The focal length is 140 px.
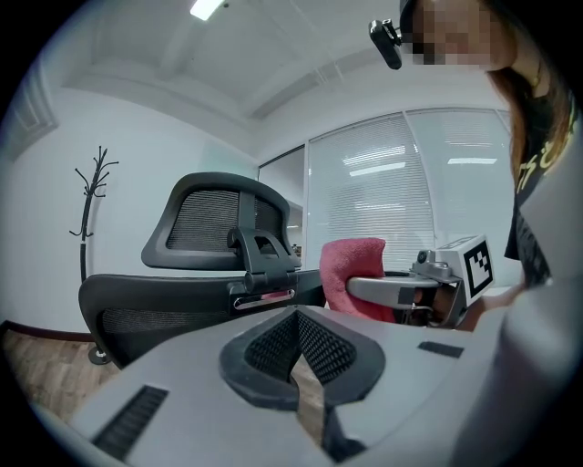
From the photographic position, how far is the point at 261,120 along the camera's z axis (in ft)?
7.269

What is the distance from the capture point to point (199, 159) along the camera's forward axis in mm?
1357

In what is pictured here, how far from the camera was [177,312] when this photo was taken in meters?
0.123

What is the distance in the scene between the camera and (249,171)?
6.390ft

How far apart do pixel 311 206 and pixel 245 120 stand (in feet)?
6.844

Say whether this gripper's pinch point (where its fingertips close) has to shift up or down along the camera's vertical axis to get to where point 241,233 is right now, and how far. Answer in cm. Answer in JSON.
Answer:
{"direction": "up", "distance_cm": 5.6}

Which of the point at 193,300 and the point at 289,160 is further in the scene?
the point at 289,160

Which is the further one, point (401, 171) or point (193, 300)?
point (401, 171)

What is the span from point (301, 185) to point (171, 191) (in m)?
1.510

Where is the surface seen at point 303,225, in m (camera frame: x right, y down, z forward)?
(0.119, -0.095, 1.431)

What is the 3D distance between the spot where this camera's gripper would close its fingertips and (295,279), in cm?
8.0

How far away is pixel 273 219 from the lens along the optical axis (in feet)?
1.092

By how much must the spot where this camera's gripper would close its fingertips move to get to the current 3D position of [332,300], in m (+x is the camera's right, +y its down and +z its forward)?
(0.042, 0.030, 0.052)

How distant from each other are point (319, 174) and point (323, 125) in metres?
0.671

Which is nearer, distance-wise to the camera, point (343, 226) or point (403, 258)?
point (403, 258)

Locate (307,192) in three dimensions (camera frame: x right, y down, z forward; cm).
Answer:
(16.2, -45.3, 144.5)

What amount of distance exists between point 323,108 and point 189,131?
68.37 inches

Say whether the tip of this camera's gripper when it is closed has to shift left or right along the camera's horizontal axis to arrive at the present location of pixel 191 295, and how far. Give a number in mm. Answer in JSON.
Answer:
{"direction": "left", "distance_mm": 126}

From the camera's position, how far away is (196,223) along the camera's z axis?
0.724ft

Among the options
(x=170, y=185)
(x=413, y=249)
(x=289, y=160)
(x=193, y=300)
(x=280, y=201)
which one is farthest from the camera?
(x=289, y=160)

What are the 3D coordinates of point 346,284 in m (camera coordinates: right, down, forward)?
(0.065, 0.059, 0.153)

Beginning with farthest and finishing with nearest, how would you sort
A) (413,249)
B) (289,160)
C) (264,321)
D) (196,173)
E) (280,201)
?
1. (289,160)
2. (413,249)
3. (280,201)
4. (196,173)
5. (264,321)

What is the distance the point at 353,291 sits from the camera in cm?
14.4

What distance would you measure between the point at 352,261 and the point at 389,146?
1442mm

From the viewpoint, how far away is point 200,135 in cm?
135.9

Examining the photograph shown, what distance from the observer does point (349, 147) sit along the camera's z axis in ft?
4.005

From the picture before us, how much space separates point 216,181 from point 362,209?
3.802 ft
